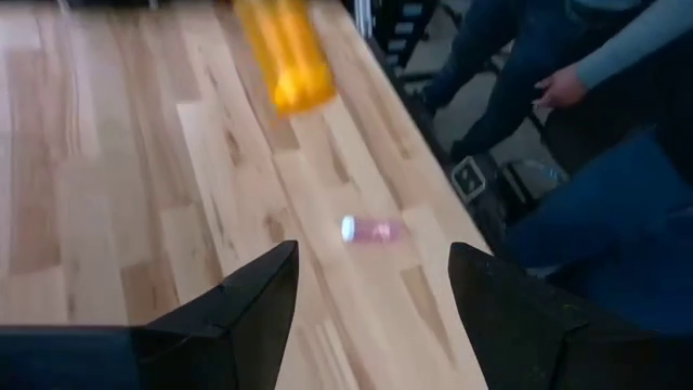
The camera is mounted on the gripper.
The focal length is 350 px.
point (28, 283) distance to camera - 0.309m
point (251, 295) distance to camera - 0.069m
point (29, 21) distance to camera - 0.440m
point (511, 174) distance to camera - 1.455m
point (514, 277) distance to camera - 0.081m
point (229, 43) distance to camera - 0.510m
